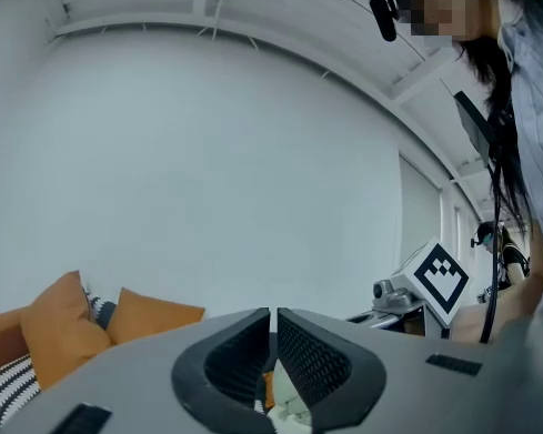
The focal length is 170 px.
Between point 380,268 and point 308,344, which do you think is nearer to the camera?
point 308,344

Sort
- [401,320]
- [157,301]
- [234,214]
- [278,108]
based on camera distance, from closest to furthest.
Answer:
[401,320], [157,301], [234,214], [278,108]

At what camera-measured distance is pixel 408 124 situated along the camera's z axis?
141.6 centimetres

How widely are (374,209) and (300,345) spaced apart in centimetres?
133.3

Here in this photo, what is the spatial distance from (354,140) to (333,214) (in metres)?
0.697

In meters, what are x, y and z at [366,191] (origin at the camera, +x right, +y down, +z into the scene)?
(0.718, -0.199, 1.159)

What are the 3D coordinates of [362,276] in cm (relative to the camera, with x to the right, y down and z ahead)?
(63.1, 41.1, 102.9)

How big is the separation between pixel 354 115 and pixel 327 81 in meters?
0.414

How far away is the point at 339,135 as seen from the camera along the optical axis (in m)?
1.171

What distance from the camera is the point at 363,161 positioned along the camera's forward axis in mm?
1205

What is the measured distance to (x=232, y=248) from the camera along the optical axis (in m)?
0.817

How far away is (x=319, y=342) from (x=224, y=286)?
803mm

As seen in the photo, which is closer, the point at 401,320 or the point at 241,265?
the point at 401,320

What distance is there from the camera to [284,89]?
110.2cm

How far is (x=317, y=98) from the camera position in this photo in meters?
1.183

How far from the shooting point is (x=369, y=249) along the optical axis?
3.546 ft

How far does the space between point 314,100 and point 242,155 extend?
812 mm

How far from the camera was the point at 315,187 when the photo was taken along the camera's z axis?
3.354ft

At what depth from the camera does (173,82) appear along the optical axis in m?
0.865

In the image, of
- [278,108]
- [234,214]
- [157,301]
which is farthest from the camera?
[278,108]

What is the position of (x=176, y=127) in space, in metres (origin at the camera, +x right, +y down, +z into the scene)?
(-0.545, -0.522, 0.831)

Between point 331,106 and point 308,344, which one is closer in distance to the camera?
point 308,344

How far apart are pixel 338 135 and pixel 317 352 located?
1.386 meters
